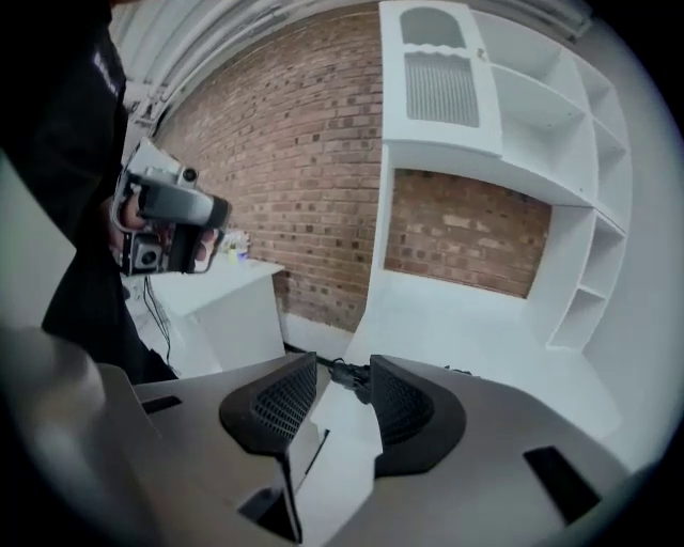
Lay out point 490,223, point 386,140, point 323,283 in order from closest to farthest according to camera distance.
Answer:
point 386,140 < point 490,223 < point 323,283

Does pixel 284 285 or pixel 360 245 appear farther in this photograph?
pixel 284 285

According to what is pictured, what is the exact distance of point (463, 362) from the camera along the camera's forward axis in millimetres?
338

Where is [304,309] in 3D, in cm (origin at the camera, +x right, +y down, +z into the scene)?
(-25.7, 23.7, 105.2)

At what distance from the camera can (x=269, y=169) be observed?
2.570ft

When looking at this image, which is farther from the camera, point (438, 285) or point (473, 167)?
point (438, 285)

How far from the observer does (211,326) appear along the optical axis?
54.8cm

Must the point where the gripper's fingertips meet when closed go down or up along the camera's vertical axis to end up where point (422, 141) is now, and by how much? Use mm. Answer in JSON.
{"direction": "up", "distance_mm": 366}

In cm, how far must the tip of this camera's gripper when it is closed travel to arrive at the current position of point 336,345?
105.4

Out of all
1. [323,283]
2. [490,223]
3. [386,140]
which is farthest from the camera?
[323,283]

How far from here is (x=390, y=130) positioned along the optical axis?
306 millimetres

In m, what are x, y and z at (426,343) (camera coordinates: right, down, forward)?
(0.239, 0.198, 0.408)

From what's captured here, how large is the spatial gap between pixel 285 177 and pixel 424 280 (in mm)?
860

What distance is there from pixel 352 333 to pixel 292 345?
551 mm

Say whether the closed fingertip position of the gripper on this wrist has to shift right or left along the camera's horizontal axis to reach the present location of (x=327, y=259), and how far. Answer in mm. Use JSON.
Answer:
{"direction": "left", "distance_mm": 73}

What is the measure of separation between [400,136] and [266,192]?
809mm

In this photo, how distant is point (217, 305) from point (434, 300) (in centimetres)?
88.2

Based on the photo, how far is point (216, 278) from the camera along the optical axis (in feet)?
2.332

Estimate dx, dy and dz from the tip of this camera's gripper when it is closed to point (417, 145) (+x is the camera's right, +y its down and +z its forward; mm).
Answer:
(195, -376, 216)

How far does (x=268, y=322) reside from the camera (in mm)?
910

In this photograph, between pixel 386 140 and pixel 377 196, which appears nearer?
pixel 386 140

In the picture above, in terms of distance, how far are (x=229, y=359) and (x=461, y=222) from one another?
1.239m

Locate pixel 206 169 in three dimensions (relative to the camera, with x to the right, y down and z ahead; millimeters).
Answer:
(-1104, -852, 943)

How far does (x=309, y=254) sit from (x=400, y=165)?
62.3 centimetres

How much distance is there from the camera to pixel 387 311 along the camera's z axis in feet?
1.734

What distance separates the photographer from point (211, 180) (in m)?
0.959

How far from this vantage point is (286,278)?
1.006 meters
